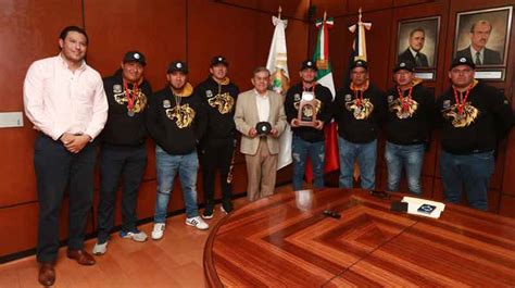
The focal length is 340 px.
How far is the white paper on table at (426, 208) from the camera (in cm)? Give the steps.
Opposite edges: (401, 201), (444, 208)
Physical size ≈ 24.9 cm
Size in the image = √((444 − 401)² + (208 − 201)²) = 44 px
Distance from the camera = focal length × physical size ÷ size in the image = 340 × 24.9 ÷ 44 = 192.4 cm
